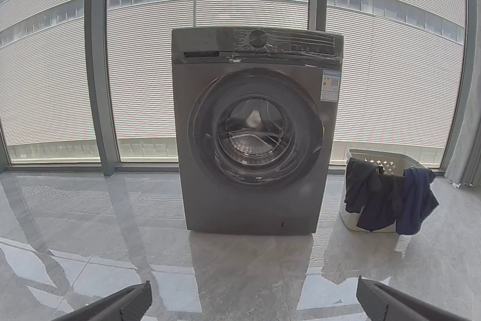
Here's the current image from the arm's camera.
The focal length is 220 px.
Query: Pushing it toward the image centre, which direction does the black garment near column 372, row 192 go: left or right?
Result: left
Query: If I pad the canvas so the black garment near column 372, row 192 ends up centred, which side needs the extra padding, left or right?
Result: right
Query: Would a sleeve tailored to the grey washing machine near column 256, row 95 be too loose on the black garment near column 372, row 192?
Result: yes
